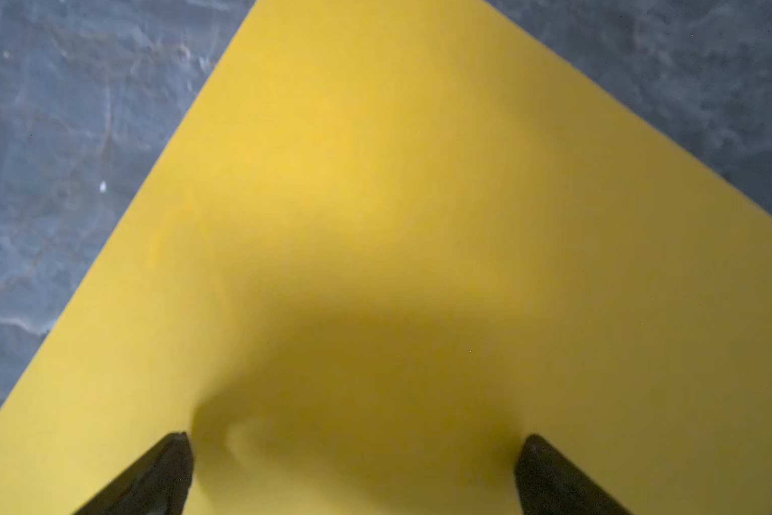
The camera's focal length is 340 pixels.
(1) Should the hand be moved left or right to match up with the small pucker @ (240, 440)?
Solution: left
